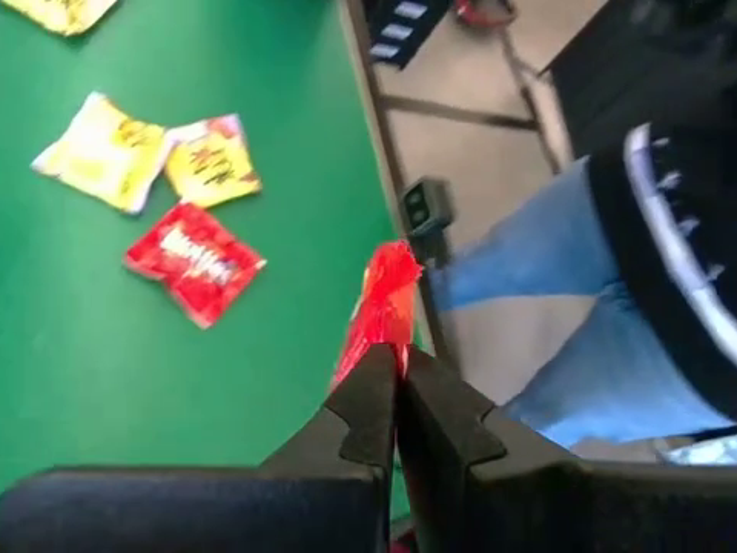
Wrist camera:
Question: What width must the gripper clear to close on the yellow packet at (108, 155)? [cm] Number only.
Answer: 7

Question: Say the depth of the red candy packet at (189, 254). [cm] Number only.
Answer: 38

Question: So how far away from us is the yellow packet at (108, 155) in this picture? [cm] Number only.
Answer: 38

Question: What's the actual width across the red candy packet at (189, 254)? [cm] Number only.
Answer: 8

Question: How distant is the yellow packet at (108, 155) from the red candy packet at (189, 254)? [cm] Number only.
Answer: 10

